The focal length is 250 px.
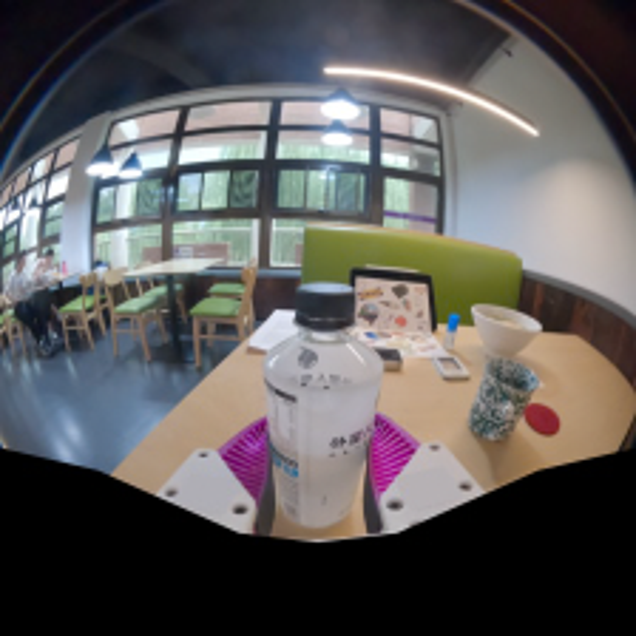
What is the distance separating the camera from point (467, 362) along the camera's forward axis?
462mm

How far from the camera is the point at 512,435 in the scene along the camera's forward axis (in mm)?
231

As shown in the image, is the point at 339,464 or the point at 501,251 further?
the point at 501,251

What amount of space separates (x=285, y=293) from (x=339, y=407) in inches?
107.87

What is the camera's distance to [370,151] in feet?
8.550

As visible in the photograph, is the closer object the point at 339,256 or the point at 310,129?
the point at 339,256

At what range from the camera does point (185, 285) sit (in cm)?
267.9

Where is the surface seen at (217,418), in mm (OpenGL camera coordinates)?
(-129, -129, -275)

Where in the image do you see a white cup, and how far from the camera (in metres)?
(506, 330), 0.396 metres

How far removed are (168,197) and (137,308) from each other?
174.4 centimetres

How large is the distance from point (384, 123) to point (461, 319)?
2.878 metres

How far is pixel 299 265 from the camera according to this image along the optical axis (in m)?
3.097

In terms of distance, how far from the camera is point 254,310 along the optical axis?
2.852 metres

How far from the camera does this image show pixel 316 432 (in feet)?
0.313

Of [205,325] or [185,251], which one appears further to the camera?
[185,251]

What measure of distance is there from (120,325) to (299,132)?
333.8cm

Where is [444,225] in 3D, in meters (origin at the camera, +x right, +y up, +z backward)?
(1.667, 1.215, -2.856)

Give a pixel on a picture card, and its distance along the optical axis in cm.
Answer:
(393, 302), 66.3 cm

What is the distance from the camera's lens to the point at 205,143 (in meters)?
2.363

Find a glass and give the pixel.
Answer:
[498,404]
